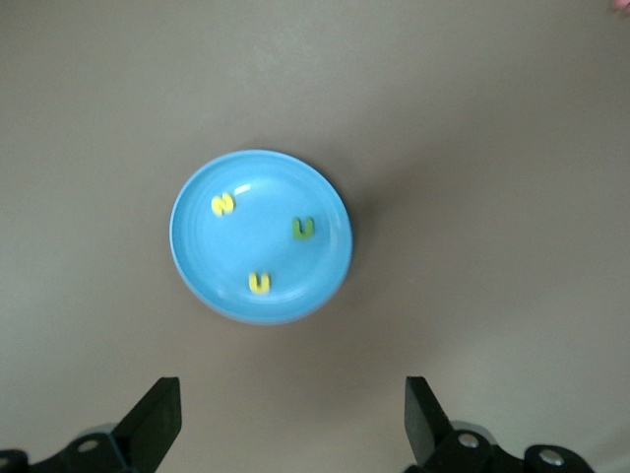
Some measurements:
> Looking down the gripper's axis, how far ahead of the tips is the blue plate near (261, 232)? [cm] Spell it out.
Twenty-seven centimetres
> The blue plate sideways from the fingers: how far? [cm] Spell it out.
Left: five centimetres
